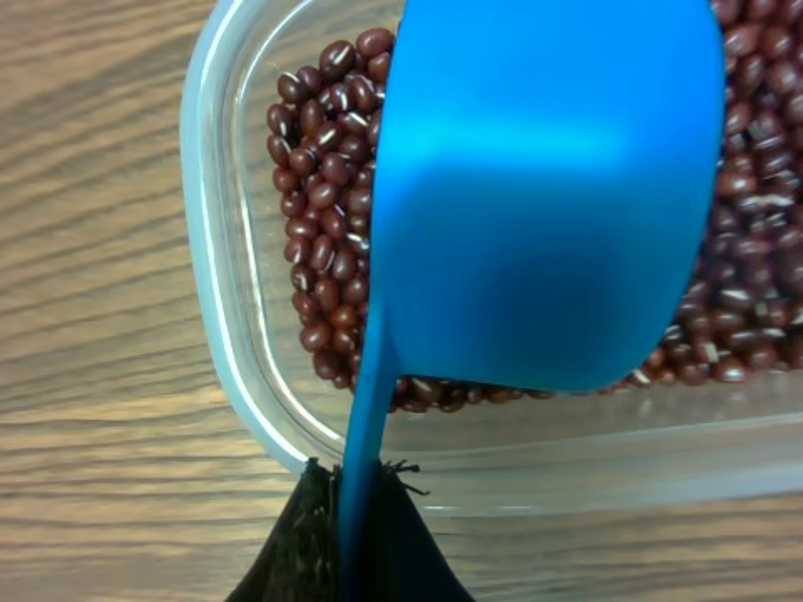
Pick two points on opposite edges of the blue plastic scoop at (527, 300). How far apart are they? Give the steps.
Actual size ≈ 4.8 cm
Endpoints: (370, 283), (672, 317)
Size in the image = √((672 − 370)² + (317 − 283)²) = 304 px
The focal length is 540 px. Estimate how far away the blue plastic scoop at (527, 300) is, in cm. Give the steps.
Distance from the camera = focal length × actual size / size in the image = 540 × 4.8 / 304 = 8.5 cm
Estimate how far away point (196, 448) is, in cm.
18.2
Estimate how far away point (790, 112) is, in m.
0.12
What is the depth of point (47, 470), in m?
0.19
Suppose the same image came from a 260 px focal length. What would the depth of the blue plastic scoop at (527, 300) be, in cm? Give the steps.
Distance from the camera = focal length × actual size / size in the image = 260 × 4.8 / 304 = 4.1 cm
